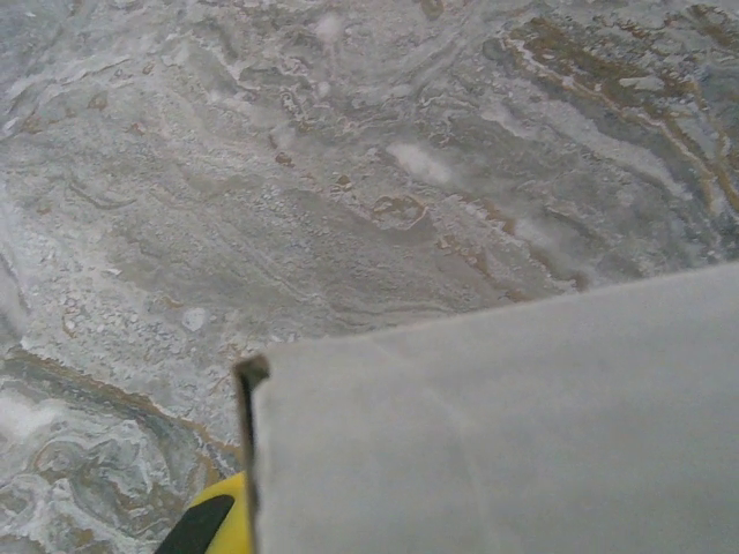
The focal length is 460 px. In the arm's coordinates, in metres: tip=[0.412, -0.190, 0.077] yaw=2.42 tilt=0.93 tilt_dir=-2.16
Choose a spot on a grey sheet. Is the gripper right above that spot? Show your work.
Grey sheet: pixel (568, 424)
Where the gripper would land: (413, 470)
Offset right in the image ≈ 0.048 m
Offset up in the image ≈ 0.012 m
Image right, in the arm's axes = (cos(yaw), sin(yaw)) = (cos(2.42), sin(2.42)) = (-0.751, 0.661)
Image up, in the arm's axes = (-sin(yaw), cos(yaw)) = (-0.661, -0.751)
Move = offset right × image right + offset up × image up = 0.048 × (-0.751, 0.661) + 0.012 × (-0.661, -0.751) = (-0.044, 0.023) m
Target = tip + move = (0.412, -0.190) + (-0.044, 0.023) = (0.368, -0.167) m
Length of the move = √((-0.044)² + 0.023²) = 0.050 m
Lined up (within 0.02 m)? 0.050 ≥ 0.02, so no
